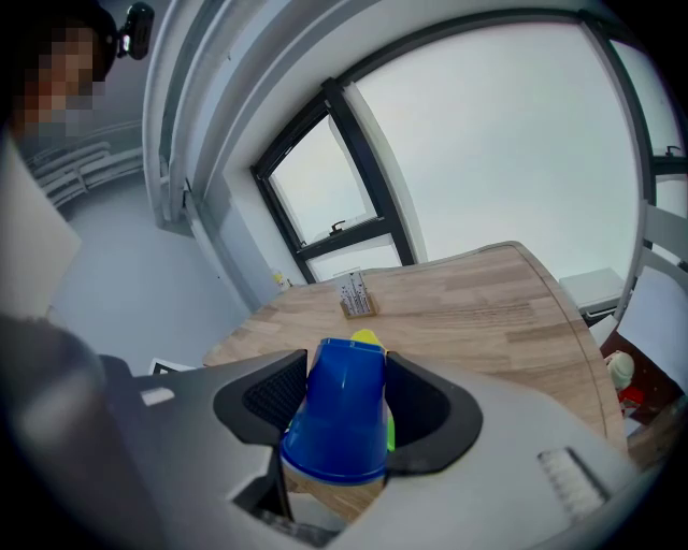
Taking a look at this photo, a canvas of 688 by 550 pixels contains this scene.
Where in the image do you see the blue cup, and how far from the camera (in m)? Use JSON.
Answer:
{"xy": [339, 414], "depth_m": 0.072}

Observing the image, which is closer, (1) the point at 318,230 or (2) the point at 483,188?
(2) the point at 483,188

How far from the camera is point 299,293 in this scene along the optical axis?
37.43 inches

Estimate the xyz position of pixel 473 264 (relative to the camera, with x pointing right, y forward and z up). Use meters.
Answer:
(0.394, 0.431, 0.021)

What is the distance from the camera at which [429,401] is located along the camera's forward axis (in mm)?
50

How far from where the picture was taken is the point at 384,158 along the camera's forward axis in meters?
0.754

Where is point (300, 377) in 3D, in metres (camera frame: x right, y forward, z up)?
(-0.027, 0.081, -0.061)

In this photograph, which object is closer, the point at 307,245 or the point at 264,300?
the point at 307,245

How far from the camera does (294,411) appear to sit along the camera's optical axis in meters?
0.071

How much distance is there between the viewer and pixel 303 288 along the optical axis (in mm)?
1008

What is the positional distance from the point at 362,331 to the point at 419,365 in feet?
0.783

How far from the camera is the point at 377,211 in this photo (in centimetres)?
86.5

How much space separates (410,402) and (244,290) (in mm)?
1961

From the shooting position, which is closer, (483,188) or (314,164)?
(483,188)

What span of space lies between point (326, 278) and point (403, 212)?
875 mm

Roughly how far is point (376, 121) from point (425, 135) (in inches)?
10.49

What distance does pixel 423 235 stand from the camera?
0.883 meters

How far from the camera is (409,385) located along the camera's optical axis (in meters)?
0.064
